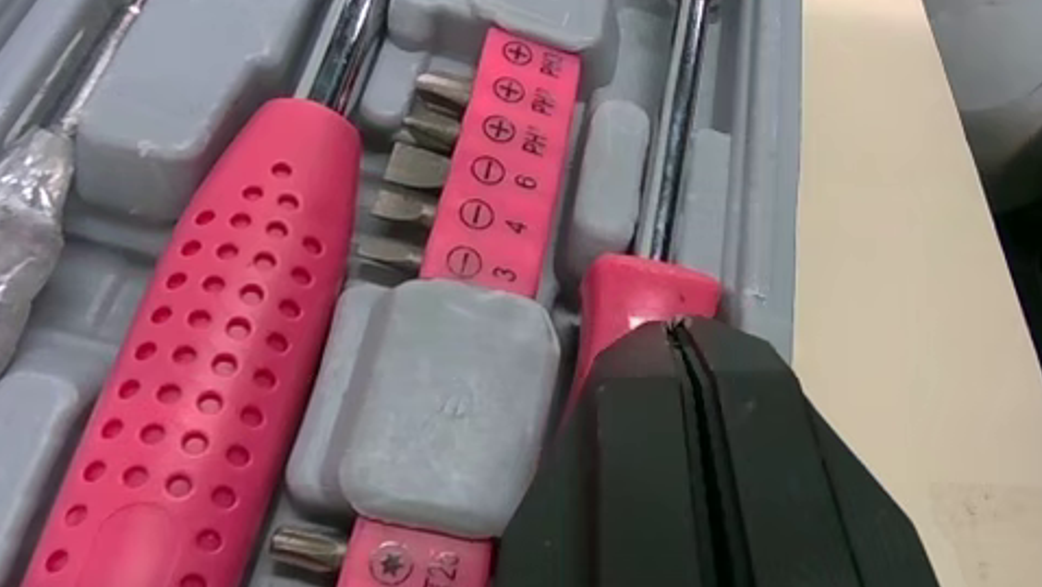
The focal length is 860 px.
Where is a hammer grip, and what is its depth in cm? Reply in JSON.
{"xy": [158, 489], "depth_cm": 8.8}
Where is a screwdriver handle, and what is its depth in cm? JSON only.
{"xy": [620, 295], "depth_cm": 11.0}
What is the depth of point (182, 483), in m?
0.09
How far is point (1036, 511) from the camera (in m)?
0.13
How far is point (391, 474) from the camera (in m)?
0.10
